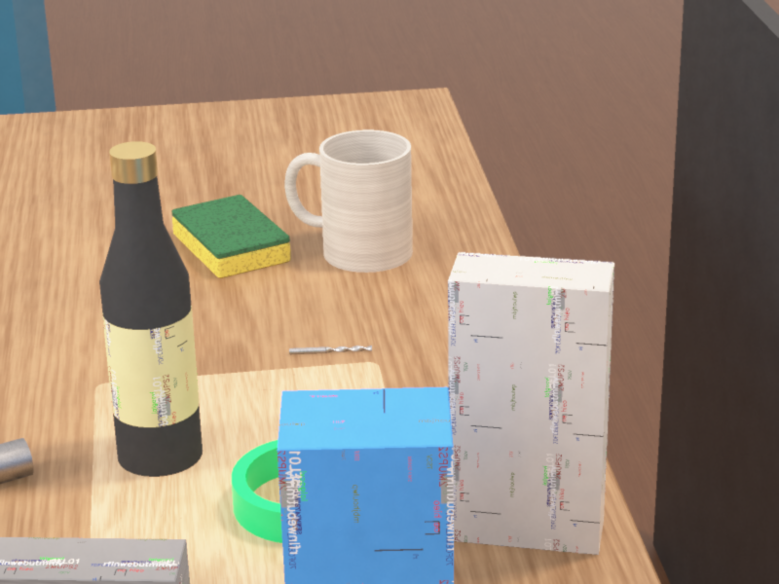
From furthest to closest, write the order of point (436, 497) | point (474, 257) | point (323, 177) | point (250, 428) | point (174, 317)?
1. point (323, 177)
2. point (250, 428)
3. point (174, 317)
4. point (474, 257)
5. point (436, 497)

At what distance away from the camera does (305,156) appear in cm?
153.5

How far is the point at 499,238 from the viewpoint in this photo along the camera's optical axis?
1578 millimetres

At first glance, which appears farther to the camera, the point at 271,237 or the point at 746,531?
the point at 746,531

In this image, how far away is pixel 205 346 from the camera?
1.41 metres

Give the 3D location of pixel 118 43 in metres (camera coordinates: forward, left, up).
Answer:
(3.965, 0.596, 0.547)

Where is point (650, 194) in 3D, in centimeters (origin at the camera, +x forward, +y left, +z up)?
(318.3, -46.1, 17.3)

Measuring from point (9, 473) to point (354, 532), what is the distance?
0.34 metres

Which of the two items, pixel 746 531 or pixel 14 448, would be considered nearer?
pixel 14 448

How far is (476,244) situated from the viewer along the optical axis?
156.9 centimetres

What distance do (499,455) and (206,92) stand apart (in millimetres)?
2632

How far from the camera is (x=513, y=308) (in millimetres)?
1084

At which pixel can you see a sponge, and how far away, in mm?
[231, 236], 1536 mm

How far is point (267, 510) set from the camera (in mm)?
1164

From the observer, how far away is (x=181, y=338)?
1.21 metres

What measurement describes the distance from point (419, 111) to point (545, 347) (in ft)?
2.61

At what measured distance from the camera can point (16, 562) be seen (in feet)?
3.60

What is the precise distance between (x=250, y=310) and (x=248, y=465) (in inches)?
10.86
